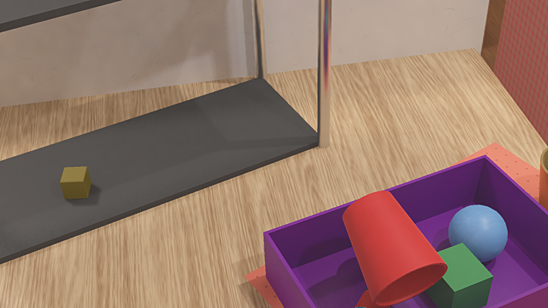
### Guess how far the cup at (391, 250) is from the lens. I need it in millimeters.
748 mm, roughly.

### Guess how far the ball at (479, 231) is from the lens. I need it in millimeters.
848 mm, roughly.

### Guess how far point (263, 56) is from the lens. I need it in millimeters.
1171 mm, roughly.

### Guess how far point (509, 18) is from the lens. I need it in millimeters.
2333 mm, roughly.

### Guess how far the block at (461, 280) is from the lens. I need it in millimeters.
806 mm, roughly.

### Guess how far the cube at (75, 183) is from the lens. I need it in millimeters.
973 mm, roughly.

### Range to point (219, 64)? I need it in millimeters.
1198 mm or so.

